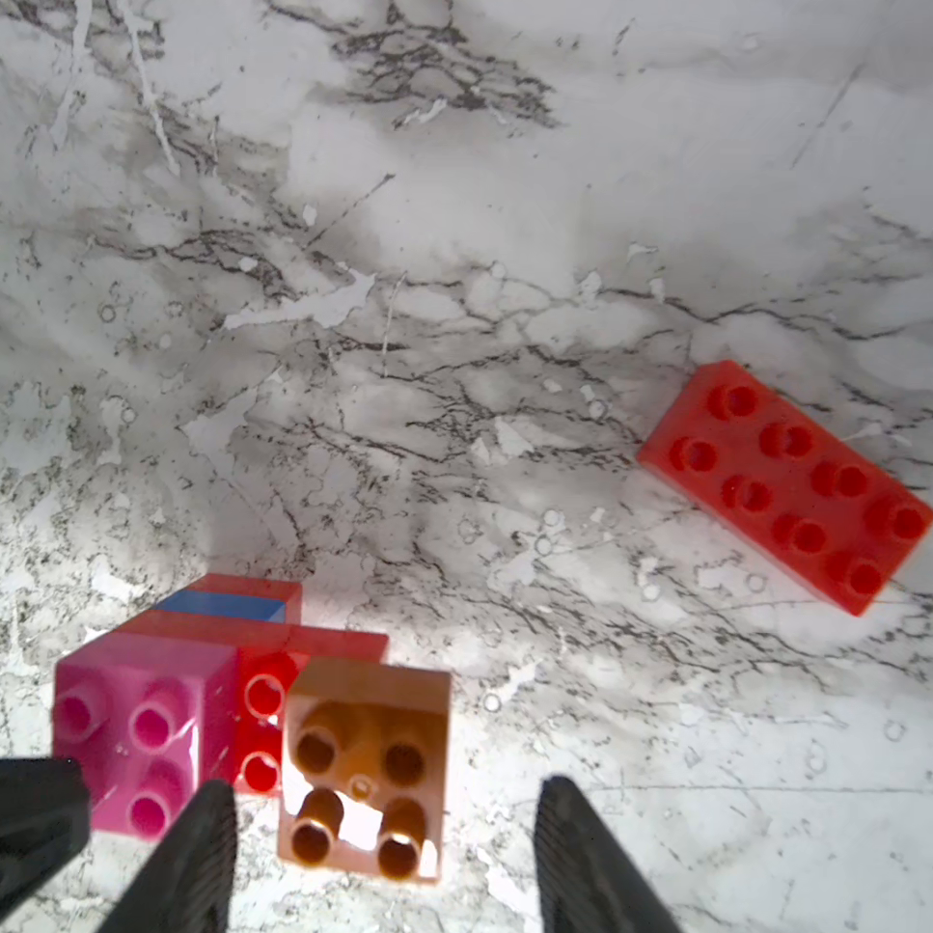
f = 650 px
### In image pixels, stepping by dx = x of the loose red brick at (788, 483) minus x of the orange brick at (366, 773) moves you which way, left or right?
right

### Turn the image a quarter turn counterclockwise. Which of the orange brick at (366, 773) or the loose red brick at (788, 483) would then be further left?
the loose red brick

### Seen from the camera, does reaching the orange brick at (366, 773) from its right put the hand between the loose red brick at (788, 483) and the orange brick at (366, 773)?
yes

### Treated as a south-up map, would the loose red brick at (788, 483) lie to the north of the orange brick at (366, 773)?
no

